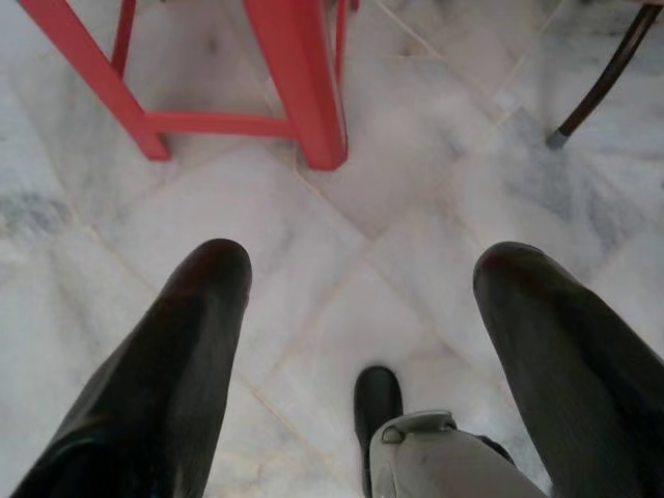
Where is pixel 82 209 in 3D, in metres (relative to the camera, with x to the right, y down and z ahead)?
(-0.417, -0.063, 0.687)

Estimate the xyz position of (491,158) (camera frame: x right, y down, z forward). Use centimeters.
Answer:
(25.1, -14.5, 68.1)

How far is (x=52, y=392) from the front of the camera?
2.127 feet

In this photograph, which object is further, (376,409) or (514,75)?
(514,75)

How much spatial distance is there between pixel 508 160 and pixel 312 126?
1.119 feet

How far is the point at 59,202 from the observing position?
0.690 meters

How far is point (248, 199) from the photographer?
0.679 meters

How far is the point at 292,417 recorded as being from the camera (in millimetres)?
629

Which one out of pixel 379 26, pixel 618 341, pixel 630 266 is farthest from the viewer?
pixel 379 26

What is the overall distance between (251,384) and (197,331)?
2.009ft

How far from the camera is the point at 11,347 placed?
2.167 feet

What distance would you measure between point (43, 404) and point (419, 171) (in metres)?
0.694

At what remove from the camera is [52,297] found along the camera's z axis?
26.33 inches

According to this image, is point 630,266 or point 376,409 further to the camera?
point 630,266

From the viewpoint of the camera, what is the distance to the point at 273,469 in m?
0.621

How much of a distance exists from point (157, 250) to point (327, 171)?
301 millimetres

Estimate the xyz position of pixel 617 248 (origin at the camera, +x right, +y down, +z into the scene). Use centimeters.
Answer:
(44.2, 0.2, 65.7)

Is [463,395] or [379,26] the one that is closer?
[463,395]

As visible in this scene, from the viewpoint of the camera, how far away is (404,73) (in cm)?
70.6

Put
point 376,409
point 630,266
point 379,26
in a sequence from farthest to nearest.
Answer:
point 379,26 → point 630,266 → point 376,409

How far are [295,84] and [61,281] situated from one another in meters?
0.509

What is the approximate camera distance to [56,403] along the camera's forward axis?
0.646 m

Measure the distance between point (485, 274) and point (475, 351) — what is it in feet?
1.909
